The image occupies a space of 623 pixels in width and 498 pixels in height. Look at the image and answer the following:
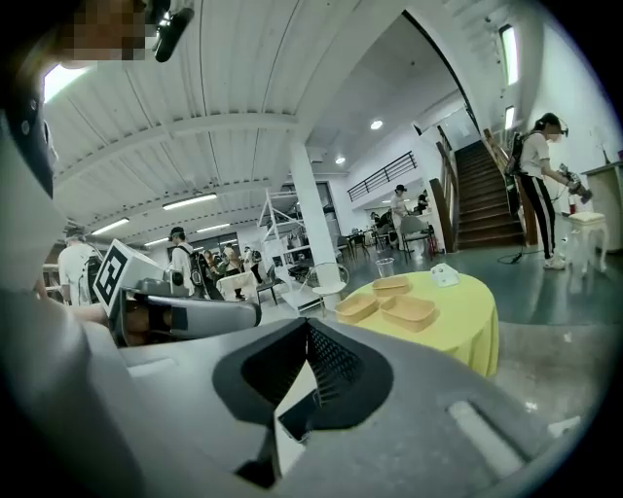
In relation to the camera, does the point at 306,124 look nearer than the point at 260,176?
Yes

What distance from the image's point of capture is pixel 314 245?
2.094 metres

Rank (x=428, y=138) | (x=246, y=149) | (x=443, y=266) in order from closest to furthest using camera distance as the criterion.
(x=443, y=266), (x=246, y=149), (x=428, y=138)

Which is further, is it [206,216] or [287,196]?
[206,216]

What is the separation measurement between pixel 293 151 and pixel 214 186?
6.916ft

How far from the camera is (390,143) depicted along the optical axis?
5.488 metres

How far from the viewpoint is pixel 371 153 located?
646.5 centimetres

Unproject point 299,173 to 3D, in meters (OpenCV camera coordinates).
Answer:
(-0.126, -1.084, 2.082)

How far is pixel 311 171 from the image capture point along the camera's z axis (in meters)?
2.133

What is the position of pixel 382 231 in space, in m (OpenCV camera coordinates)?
(2.398, -0.439, 4.443)

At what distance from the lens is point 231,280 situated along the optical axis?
2.967 metres

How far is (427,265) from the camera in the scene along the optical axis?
1.930 m

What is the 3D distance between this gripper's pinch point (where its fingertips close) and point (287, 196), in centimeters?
230.6

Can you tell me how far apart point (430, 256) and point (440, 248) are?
0.734ft

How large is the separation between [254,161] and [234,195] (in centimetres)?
151.1

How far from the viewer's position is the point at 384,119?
4.547 m

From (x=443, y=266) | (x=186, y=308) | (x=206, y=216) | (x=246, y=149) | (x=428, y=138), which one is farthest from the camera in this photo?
(x=206, y=216)

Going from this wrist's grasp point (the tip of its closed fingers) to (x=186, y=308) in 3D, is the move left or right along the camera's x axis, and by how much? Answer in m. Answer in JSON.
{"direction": "left", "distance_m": 0.096}

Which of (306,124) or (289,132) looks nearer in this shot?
(306,124)

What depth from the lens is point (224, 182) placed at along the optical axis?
9.613 ft

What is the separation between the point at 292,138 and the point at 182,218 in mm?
4230

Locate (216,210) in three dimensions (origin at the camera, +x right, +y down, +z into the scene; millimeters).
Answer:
(-2940, -1130, 4248)

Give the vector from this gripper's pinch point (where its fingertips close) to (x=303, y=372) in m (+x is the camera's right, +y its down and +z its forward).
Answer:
(-0.031, 1.012, 0.906)

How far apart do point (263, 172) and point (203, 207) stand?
7.223 ft

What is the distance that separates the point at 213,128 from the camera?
1.317 meters

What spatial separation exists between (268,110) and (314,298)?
284.7 cm

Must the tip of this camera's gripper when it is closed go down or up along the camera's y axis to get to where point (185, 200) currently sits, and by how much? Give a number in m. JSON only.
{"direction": "up", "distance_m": 0.957}
